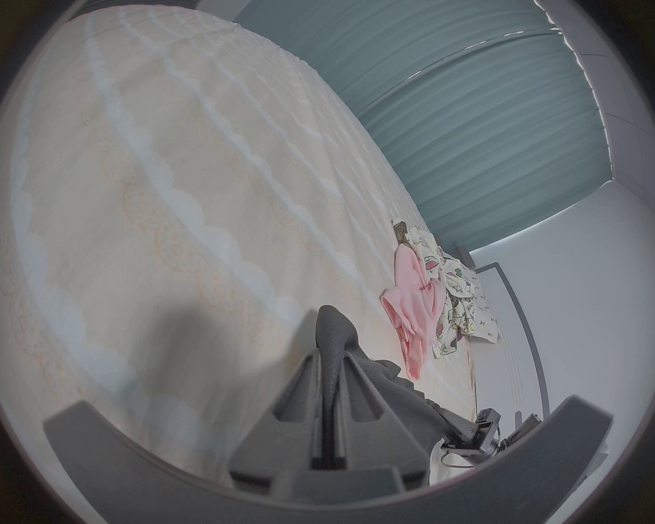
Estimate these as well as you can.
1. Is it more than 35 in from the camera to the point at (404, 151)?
Yep
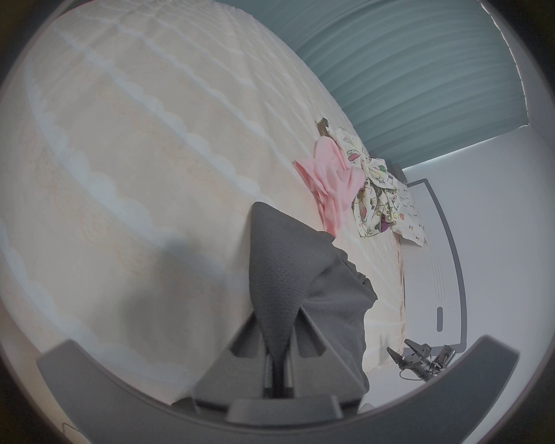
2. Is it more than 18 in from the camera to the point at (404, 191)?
Yep
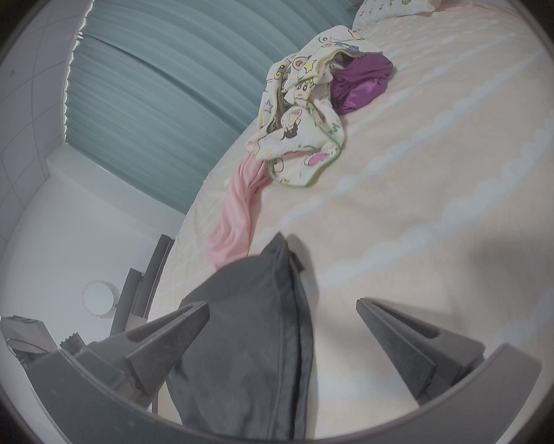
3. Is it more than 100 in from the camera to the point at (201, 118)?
Nope
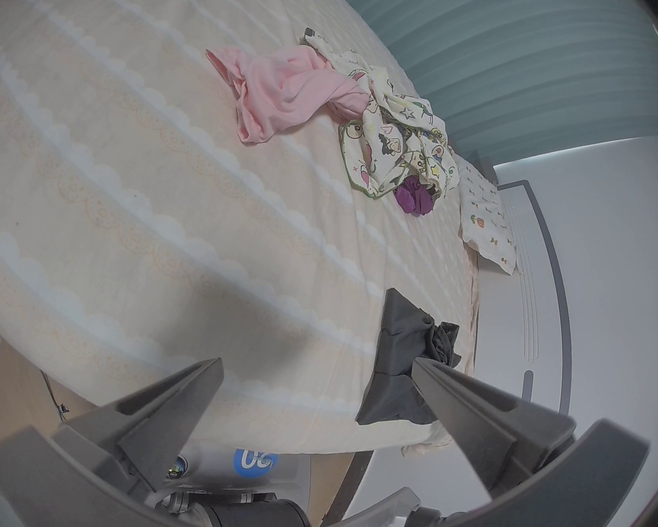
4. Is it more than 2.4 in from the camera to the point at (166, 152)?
Yep
